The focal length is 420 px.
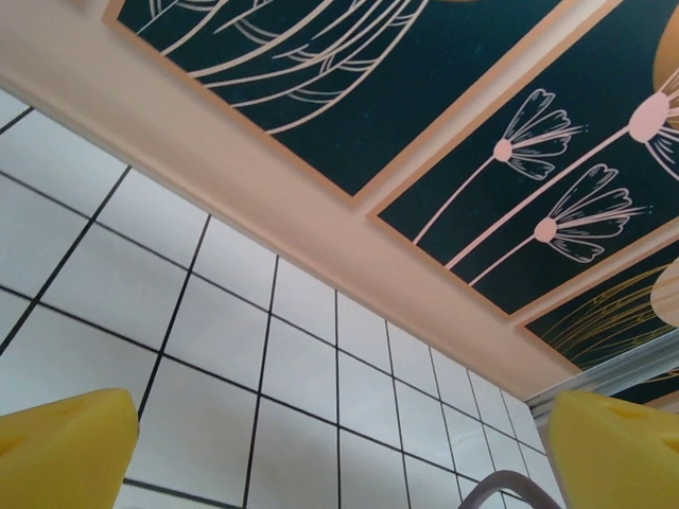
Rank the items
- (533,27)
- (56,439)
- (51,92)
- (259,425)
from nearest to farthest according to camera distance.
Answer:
1. (56,439)
2. (259,425)
3. (533,27)
4. (51,92)

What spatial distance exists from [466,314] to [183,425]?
19.11 inches

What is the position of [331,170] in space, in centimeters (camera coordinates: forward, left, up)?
(50.7, 0.7, 10.5)

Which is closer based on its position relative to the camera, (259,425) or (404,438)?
(259,425)

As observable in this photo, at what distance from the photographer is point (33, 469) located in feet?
0.21

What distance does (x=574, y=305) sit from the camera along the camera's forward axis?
675 mm

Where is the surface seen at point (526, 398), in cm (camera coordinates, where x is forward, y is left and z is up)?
(84.1, -38.2, -28.5)

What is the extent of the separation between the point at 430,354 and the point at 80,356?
49.9 cm

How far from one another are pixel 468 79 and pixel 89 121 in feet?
1.35

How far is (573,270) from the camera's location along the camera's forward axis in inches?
24.54

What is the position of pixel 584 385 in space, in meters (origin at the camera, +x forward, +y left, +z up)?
(0.797, -0.473, -0.247)

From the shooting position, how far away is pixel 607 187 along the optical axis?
20.76 inches

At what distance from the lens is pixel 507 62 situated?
0.43 meters

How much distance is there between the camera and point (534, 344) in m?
0.74

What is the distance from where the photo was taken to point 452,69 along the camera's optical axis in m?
0.43

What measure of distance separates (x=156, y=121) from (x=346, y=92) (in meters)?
0.21

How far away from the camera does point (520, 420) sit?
0.75m

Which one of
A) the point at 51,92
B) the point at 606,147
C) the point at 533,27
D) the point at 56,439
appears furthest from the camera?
the point at 606,147

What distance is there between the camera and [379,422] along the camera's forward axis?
48.9cm

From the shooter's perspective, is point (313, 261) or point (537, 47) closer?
point (537, 47)

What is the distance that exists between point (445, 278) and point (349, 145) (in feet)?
0.85

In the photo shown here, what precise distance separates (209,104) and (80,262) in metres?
0.21

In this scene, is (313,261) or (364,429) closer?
(364,429)
